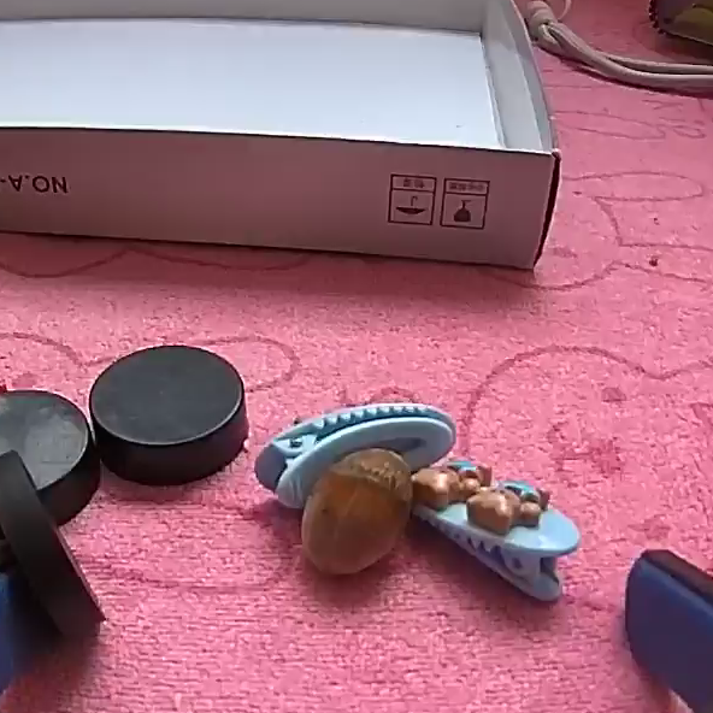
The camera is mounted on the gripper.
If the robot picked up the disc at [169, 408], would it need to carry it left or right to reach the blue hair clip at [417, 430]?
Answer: right
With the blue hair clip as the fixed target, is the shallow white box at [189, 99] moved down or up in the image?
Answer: down
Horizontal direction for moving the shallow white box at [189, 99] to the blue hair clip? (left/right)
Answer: right
